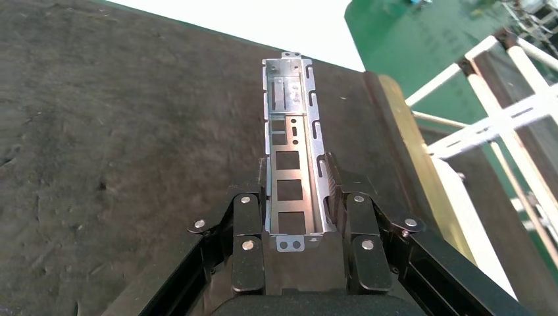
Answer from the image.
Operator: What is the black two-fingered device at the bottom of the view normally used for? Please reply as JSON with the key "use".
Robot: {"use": "gripping and holding objects"}
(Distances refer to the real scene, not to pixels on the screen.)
Operator: I'd like to know the distance between the point at (x=100, y=195) and the point at (x=161, y=56).
Robot: Around 0.133 metres, point to point.
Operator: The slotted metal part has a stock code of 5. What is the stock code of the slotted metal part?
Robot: The slotted metal part's stock code is 5.
Operator: how far away is the long grey slotted metal trough-bar at (x=291, y=141) from the spot at (x=131, y=131)
Robot: Roughly 0.118 metres in a straight line.
Operator: Is the long grey slotted metal trough-bar at (x=291, y=141) more than 0.081 metres from where the picture was taken? Reply YES or NO.
Robot: YES
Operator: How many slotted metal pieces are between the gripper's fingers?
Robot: There is one slotted metal piece between the fingers.
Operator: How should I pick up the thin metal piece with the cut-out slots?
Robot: Gently, avoiding sharp edges.
